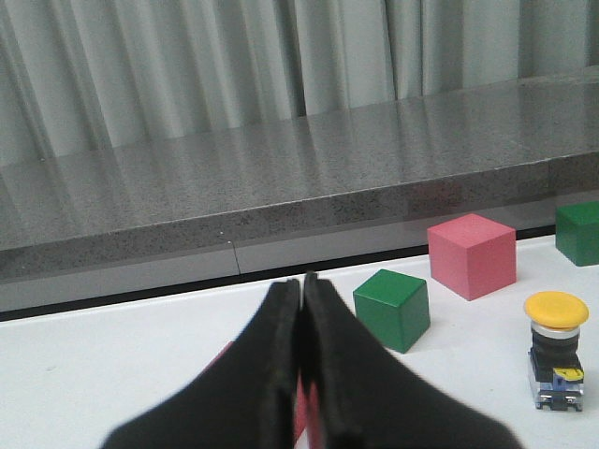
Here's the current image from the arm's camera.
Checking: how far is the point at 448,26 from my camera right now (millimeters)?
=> Close to 1111 mm.
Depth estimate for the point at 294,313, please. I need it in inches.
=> Its depth is about 4.0 in.
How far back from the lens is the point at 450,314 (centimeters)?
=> About 44.2 cm.
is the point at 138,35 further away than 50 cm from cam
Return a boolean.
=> true
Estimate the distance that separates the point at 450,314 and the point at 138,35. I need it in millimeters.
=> It comes to 977 mm.
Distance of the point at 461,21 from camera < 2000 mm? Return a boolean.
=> true
